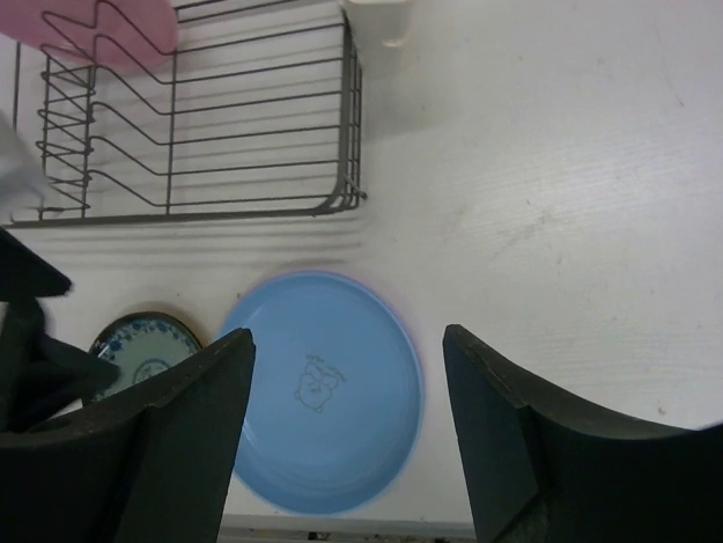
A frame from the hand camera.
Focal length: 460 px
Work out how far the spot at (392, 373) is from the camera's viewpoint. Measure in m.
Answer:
Maybe 0.385 m.
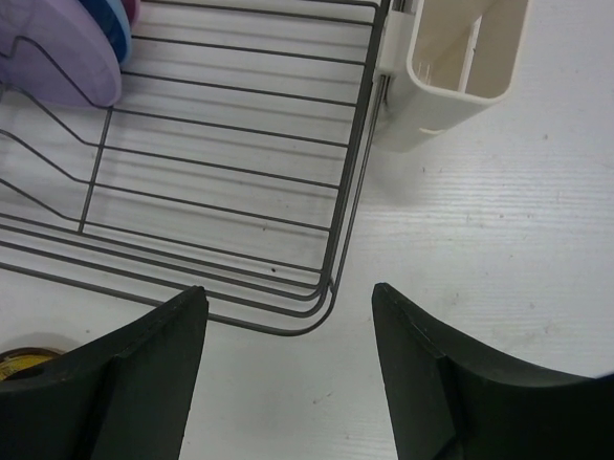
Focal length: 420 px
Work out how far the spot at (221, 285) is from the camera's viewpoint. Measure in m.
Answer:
Maybe 0.316 m.
